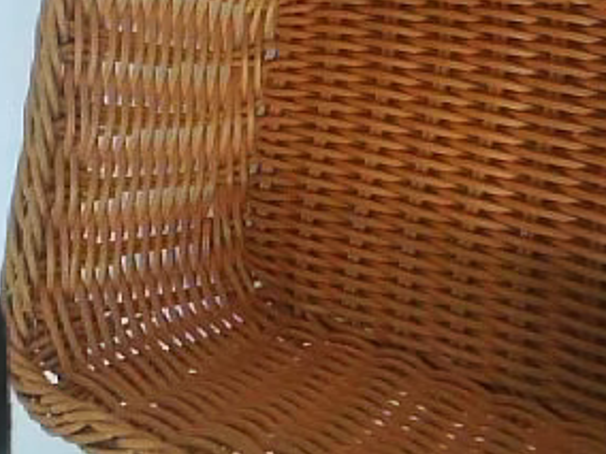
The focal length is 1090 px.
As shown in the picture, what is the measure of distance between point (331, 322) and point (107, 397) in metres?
0.076

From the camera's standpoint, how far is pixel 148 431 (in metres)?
0.332

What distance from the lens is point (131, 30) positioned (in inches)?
14.27

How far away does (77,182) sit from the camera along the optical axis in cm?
36.3

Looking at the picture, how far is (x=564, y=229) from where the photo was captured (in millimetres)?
317

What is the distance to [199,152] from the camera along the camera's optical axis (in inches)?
15.27

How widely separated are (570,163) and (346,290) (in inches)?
3.63

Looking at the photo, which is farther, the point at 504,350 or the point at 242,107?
the point at 242,107

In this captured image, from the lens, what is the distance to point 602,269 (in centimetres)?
31.0

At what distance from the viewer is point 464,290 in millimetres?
340

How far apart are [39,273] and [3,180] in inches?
5.77

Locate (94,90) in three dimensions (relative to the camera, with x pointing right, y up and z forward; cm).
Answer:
(-6.8, 4.5, 35.9)

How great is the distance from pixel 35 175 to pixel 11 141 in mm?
142

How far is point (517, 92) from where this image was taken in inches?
12.86

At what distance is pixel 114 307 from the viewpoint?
14.77 inches

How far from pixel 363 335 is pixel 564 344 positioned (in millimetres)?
73

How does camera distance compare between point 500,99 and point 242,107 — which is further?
point 242,107

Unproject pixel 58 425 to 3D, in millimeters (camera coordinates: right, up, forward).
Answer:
(-74, -59, 348)

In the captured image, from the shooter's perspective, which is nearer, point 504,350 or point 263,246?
point 504,350

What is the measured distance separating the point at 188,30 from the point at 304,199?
0.071 metres

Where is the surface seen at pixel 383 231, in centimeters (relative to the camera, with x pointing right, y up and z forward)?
(2.6, -0.1, 35.9)
